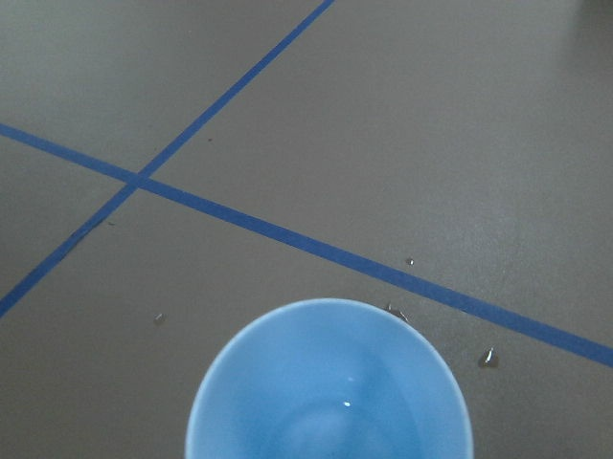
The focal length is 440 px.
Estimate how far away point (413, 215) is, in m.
0.268
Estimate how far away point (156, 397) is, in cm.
20.8
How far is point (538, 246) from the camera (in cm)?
24.8
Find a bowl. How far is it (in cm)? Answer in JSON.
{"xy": [327, 377], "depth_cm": 17.1}
